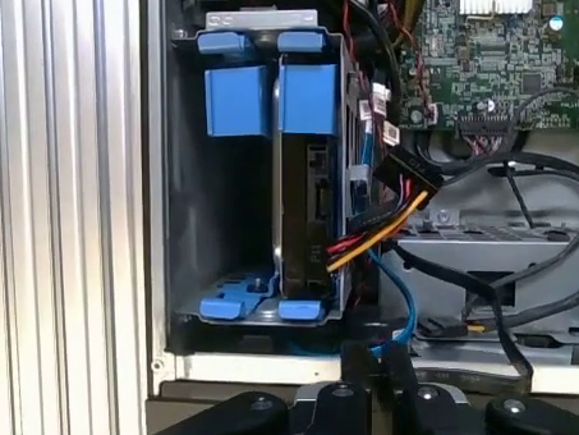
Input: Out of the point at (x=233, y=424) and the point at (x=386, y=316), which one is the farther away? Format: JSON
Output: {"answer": "point at (x=386, y=316)"}
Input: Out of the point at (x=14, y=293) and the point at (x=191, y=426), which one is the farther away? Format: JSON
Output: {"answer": "point at (x=14, y=293)"}
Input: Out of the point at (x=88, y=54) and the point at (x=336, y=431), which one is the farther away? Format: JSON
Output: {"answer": "point at (x=88, y=54)"}
